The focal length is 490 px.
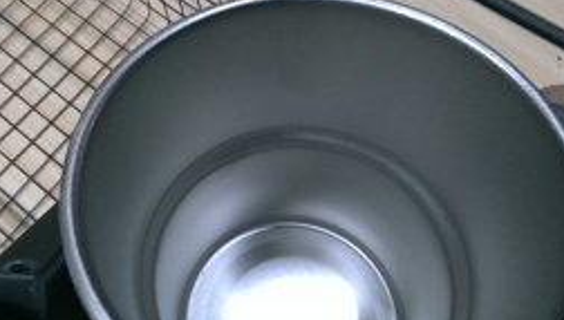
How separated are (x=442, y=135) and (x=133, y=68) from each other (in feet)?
0.173

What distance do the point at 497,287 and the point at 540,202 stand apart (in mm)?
16

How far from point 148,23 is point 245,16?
0.188 metres

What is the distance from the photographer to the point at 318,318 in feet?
0.350

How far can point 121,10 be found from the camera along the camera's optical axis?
0.250 meters

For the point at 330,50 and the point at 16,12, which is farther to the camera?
the point at 16,12

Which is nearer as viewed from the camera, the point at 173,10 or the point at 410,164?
the point at 410,164

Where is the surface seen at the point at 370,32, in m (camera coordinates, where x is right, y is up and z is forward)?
(0.014, 0.021, 0.080)

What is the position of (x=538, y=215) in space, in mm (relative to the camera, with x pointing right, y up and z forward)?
(36, -8, 71)

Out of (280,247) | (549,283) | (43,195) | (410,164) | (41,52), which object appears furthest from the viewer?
(41,52)

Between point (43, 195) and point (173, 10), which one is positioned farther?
point (173, 10)

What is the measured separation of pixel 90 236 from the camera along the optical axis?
6.2 cm

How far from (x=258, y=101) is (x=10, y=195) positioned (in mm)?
174

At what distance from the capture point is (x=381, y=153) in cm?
9.7

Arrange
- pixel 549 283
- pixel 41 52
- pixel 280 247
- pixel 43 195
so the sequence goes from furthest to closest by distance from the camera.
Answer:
pixel 41 52
pixel 43 195
pixel 280 247
pixel 549 283

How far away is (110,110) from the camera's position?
6.7cm

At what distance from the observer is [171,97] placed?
7.9 cm

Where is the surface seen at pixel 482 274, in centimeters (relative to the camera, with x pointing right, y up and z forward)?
(3.3, -1.9, 8.2)

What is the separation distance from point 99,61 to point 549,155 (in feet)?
0.714

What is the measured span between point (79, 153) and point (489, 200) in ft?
0.208

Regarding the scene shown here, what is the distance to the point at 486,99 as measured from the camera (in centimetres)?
7.6

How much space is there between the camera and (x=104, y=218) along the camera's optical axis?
0.068 m

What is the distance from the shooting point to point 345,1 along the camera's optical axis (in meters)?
0.076
